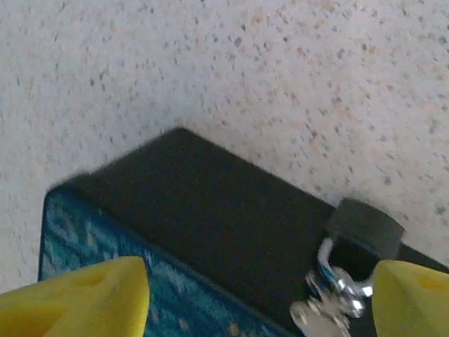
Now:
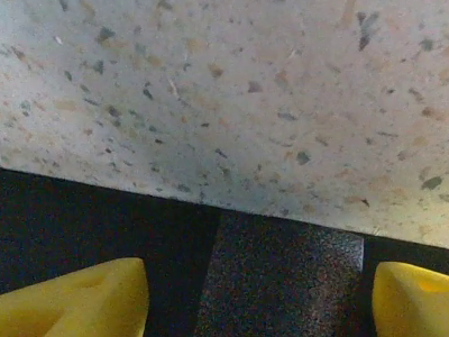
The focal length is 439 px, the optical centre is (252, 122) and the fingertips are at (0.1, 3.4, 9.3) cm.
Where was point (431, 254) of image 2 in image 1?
[430, 260]
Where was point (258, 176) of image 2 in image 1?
[361, 186]
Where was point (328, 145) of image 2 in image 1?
[401, 176]
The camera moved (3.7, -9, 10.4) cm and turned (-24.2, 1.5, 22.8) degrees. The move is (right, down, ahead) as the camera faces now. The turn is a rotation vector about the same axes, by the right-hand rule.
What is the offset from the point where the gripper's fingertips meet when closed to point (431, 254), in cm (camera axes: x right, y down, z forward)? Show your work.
Same point in image 1: (430, 260)
Lens distortion: small
Without the rotation = (430, 260) rotated by (24.2, -1.5, -22.8) degrees = (418, -1)
Shift in y = -1 - 254 = -255 px
Pixels from centre = -1 - 122 = -123 px
Depth = (focal length * move down - pixels from centre * move ahead) / shift = (439 * (-9) - (-123) * 10.4) / (-255) = (-3951 - (-1279.2)) / (-255) = -2671.8 / (-255) = 10.5 cm
Right of the camera = (x - centre x) * depth / focal length = (431 - 252) * 10.5 / 439 = 4.3 cm
Down from the camera = (y - centre y) * depth / focal length = (254 - 122) * 10.5 / 439 = 3.2 cm
From the fingertips = (right, down, depth) - fingertips = (4.3, 3.2, 10.5) - (0.1, 3.4, 9.3) = (4.2, -0.2, 1.2) cm
Is that point where the fingertips would close? maybe
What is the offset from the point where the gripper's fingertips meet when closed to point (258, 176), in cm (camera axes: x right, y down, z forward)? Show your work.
Same point in image 1: (361, 186)
Lens distortion: small
Without the rotation = (361, 186) rotated by (24.2, -1.5, -22.8) degrees = (333, -46)
Shift in y = -46 - 176 = -222 px
Pixels from centre = -46 - 122 = -168 px
Depth = (focal length * move down - pixels from centre * move ahead) / shift = (439 * (-9) - (-168) * 10.4) / (-222) = (-3951 - (-1747.2)) / (-222) = -2203.8 / (-222) = 9.9 cm
Right of the camera = (x - centre x) * depth / focal length = (258 - 252) * 9.9 / 439 = 0.1 cm
Down from the camera = (y - centre y) * depth / focal length = (176 - 122) * 9.9 / 439 = 1.2 cm
From the fingertips = (right, down, depth) - fingertips = (0.1, 1.2, 9.9) - (0.1, 3.4, 9.3) = (0.0, -2.2, 0.6) cm
Is that point where the fingertips would close? no
